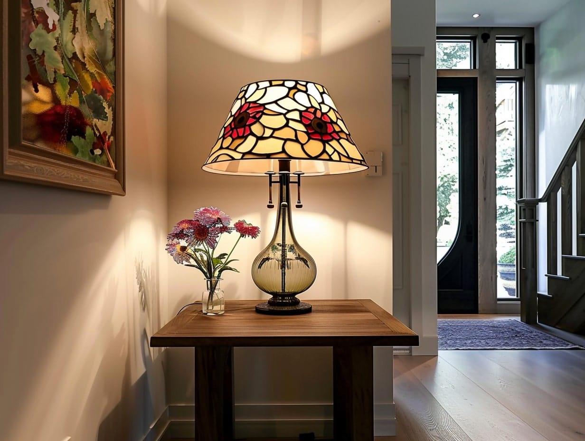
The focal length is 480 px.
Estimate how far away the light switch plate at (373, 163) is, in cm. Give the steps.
Edges: (373, 150), (373, 176)
True size: about 9.9 cm
Apparent size = 176 - 150 = 26 px
Depth = focal length * true size / apparent size = 480 * 9.9 / 26 = 182.8 cm
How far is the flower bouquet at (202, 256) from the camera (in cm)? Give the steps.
Edges: (245, 220), (202, 313)
True size: about 31.2 cm
Apparent size = sqrt((245 - 202)^2 + (313 - 220)^2) = 102 px
Depth = focal length * true size / apparent size = 480 * 31.2 / 102 = 146.8 cm
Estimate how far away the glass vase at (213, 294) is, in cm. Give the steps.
Edges: (212, 278), (213, 315)
True size: about 11.3 cm
Apparent size = sqrt((213 - 212)^2 + (315 - 278)^2) = 37 px
Depth = focal length * true size / apparent size = 480 * 11.3 / 37 = 146.6 cm
